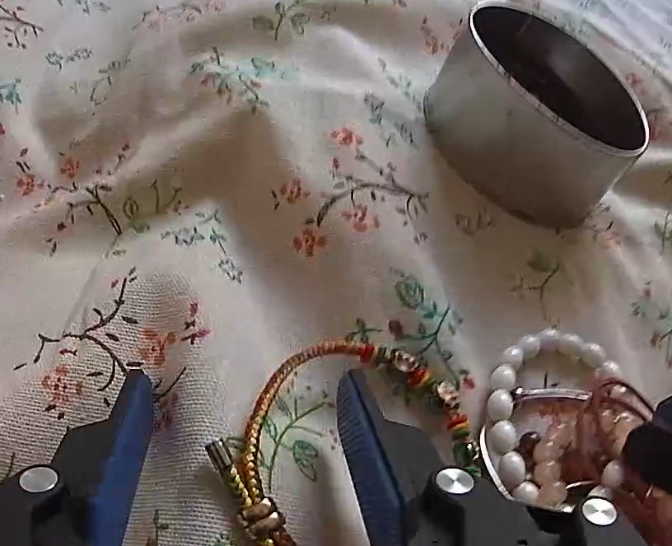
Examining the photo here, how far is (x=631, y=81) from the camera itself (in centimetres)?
25.5

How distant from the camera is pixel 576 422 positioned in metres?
0.153

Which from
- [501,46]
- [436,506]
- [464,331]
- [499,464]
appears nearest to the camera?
[436,506]

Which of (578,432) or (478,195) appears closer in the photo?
(578,432)

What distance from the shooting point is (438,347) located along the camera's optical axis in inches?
5.89

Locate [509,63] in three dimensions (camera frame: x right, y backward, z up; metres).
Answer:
(0.093, -0.235, 0.104)

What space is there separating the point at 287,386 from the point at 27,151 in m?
0.148

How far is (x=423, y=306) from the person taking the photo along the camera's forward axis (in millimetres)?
154

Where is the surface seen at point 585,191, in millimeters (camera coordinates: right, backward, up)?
(106, -193, 32)

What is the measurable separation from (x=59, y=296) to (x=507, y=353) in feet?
0.475

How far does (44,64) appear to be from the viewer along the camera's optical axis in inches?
7.95

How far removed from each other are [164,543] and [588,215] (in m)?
0.213

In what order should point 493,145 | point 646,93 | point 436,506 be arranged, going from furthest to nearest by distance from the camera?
point 646,93 > point 493,145 > point 436,506

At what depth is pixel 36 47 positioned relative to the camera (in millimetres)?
198

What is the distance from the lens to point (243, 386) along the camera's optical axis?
0.401ft

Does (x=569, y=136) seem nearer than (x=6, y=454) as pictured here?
No

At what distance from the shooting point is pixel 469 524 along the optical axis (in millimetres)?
69

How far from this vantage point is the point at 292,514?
0.335ft

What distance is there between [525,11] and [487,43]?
30 millimetres

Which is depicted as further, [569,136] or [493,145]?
[493,145]

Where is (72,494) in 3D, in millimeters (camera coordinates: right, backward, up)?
(-41, -68, -36)

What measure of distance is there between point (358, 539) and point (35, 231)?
152mm

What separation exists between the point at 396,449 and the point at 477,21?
192 millimetres
